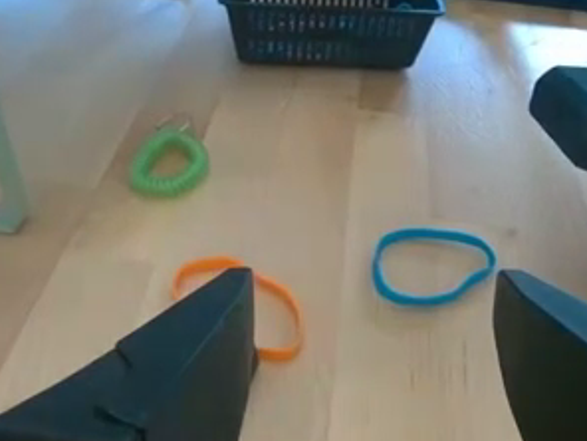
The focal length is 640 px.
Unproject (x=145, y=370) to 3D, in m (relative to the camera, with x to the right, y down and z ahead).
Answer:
(-0.016, 0.016, 0.070)

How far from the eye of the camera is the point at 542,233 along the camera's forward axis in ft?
1.164

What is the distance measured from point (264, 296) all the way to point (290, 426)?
68 millimetres

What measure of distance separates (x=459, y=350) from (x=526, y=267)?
71mm

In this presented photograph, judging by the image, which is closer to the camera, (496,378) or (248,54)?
(496,378)

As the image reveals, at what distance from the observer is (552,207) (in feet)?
1.221

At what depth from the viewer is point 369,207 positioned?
363 mm

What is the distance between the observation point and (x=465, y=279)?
12.92 inches

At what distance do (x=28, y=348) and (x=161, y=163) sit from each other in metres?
0.137

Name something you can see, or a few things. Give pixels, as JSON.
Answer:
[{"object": "blue band", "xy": [433, 265]}, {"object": "orange band", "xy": [258, 310]}]

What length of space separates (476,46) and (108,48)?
28.8 cm

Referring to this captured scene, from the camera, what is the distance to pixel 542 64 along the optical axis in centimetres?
49.6

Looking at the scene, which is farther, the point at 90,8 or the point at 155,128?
the point at 90,8

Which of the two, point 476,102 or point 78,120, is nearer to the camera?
point 78,120

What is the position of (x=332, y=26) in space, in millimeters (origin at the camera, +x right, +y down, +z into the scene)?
(27, -134, 439)

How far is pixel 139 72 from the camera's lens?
0.451m

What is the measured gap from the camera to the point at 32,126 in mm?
399

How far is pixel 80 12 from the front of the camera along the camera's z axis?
50.9 cm
